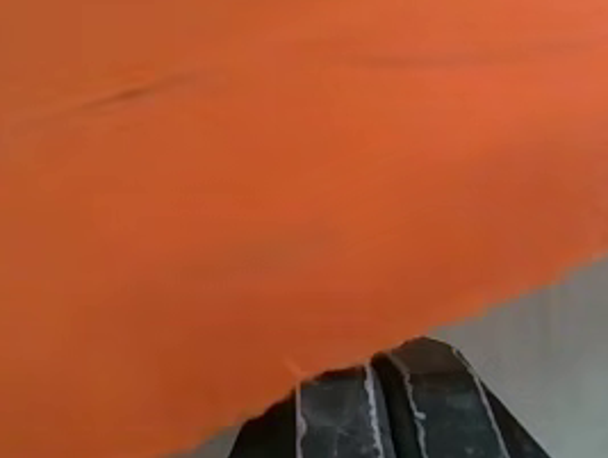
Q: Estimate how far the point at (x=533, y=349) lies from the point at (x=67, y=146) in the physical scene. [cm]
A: 5.6
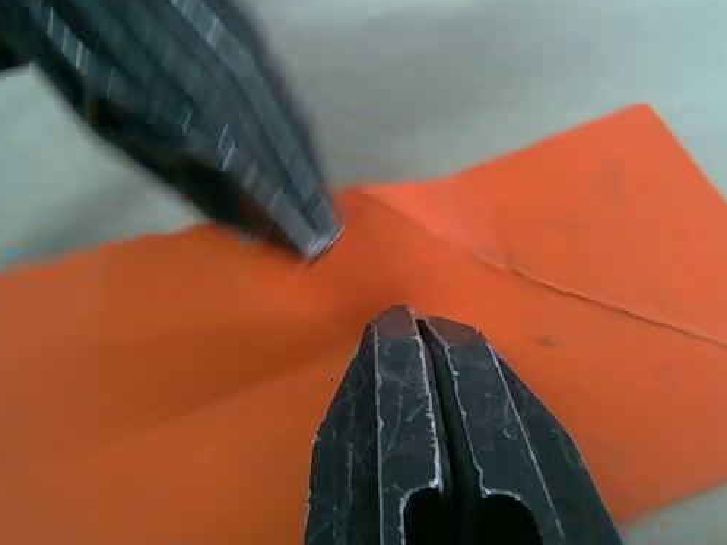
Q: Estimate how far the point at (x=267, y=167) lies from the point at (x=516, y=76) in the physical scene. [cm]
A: 7.5
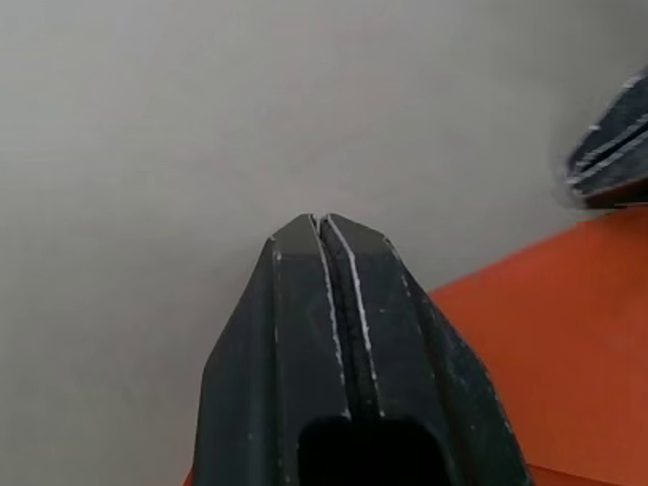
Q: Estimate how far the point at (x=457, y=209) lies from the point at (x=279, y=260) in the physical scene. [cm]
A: 4.6
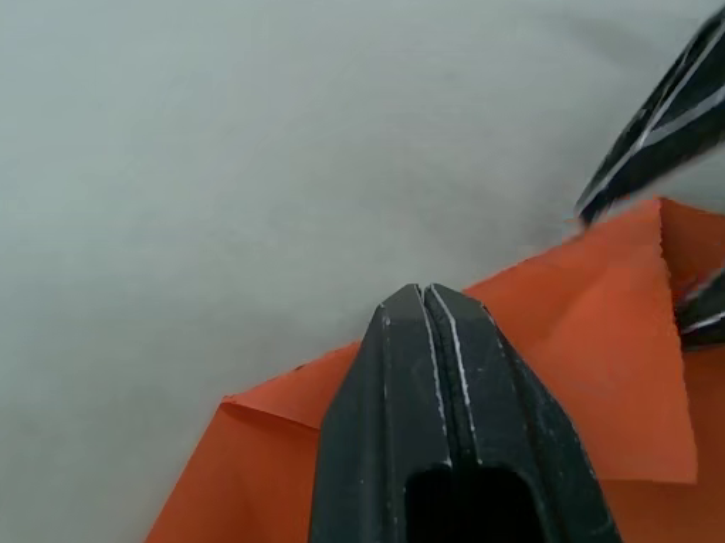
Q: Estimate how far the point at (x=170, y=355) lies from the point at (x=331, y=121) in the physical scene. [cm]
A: 6.3
